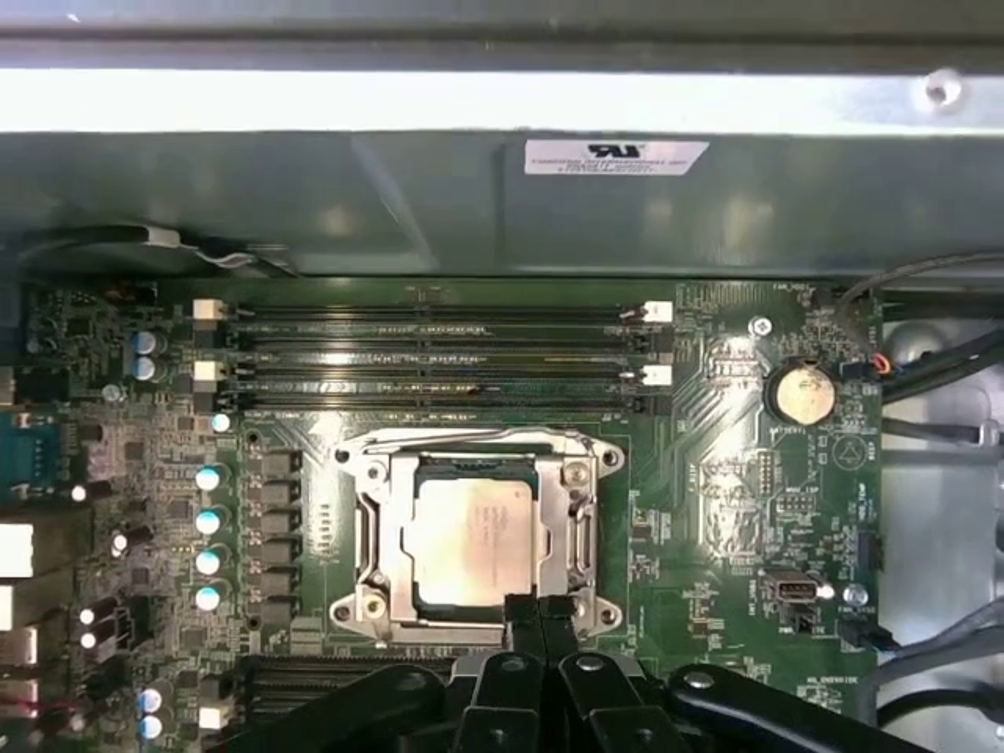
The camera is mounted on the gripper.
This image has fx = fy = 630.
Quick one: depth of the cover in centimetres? Estimated at 21 cm.
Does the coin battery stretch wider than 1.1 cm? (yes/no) Yes
